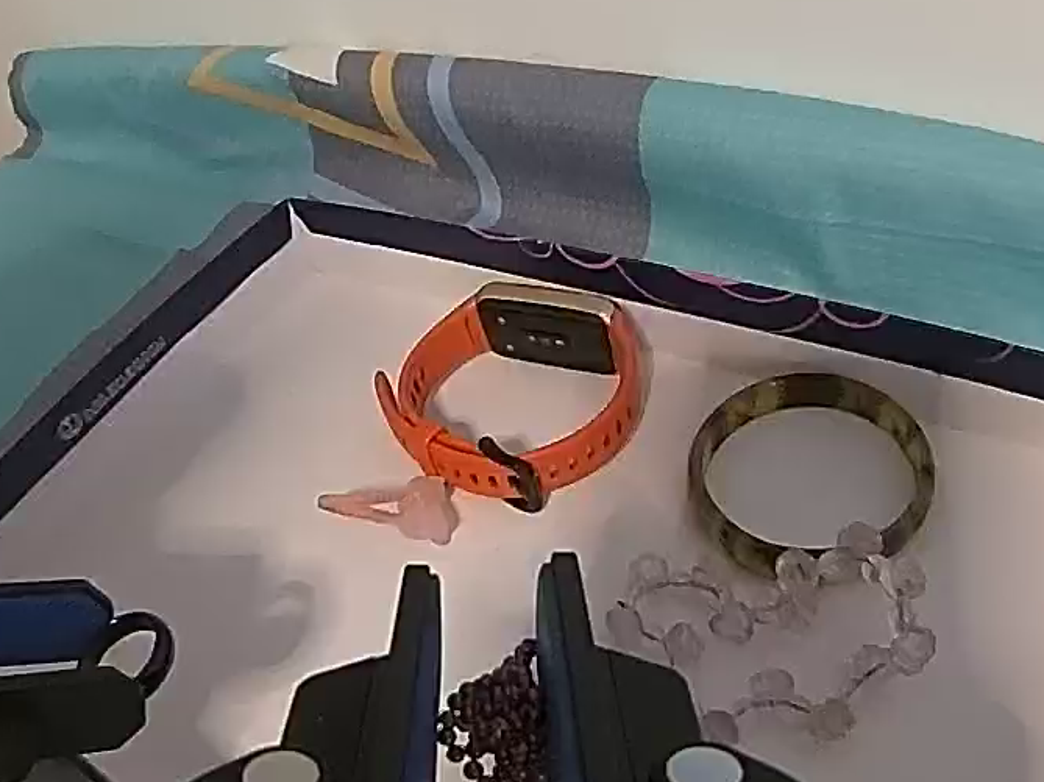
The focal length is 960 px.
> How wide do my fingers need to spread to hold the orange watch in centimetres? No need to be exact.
approx. 7 cm
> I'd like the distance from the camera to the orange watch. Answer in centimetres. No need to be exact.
approx. 27 cm
